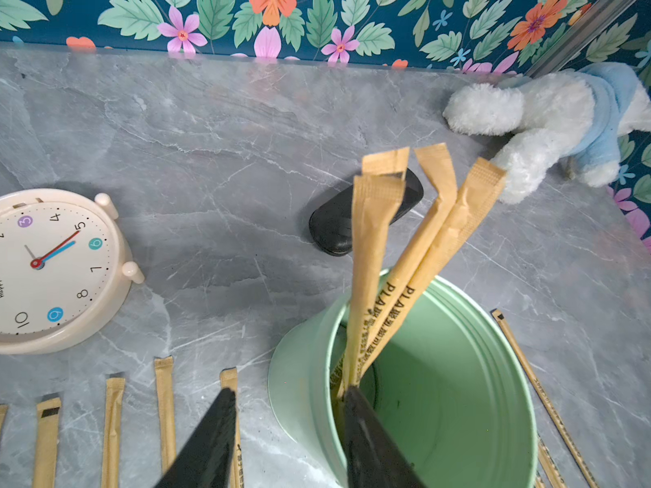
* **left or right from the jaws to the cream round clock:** left
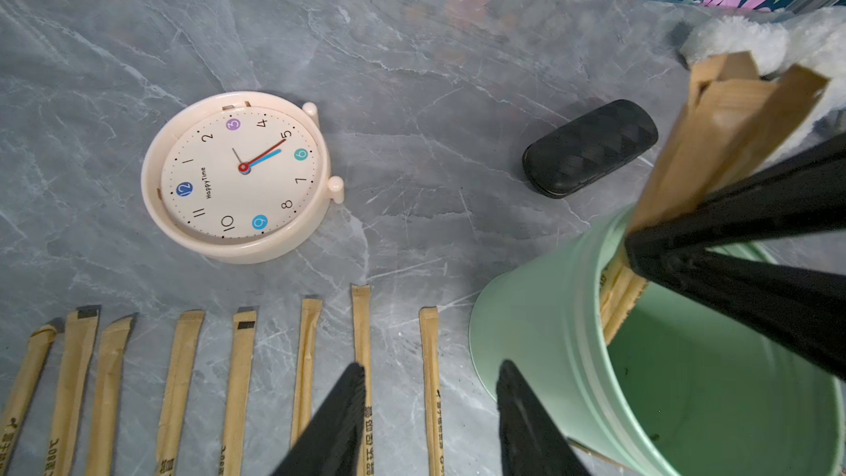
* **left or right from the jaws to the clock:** left
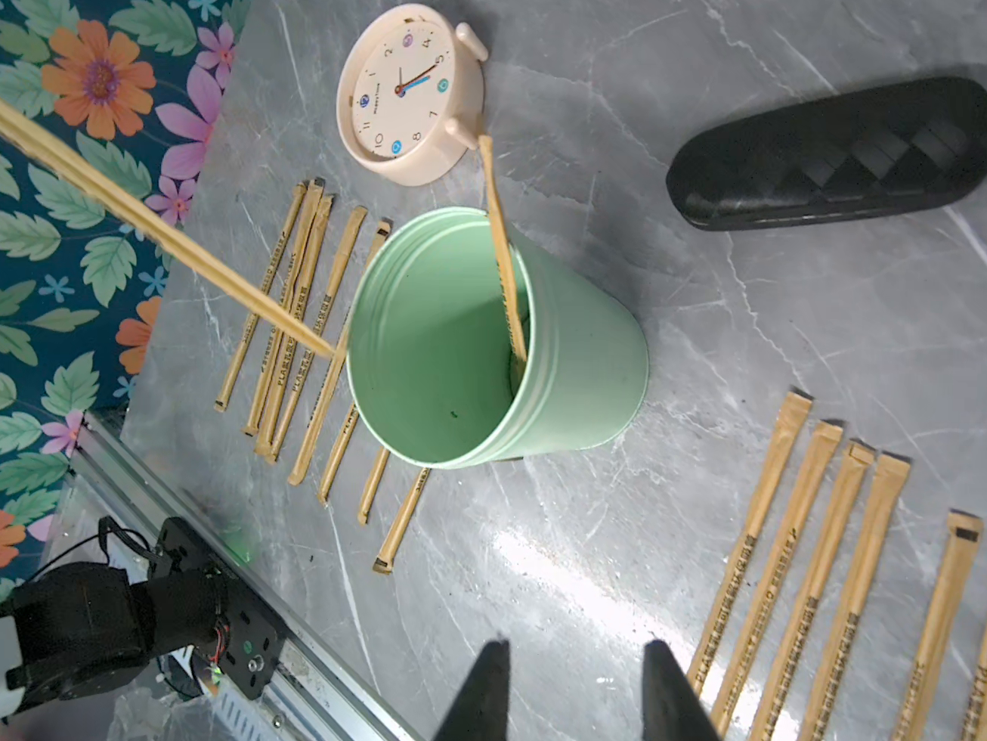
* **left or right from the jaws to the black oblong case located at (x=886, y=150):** right
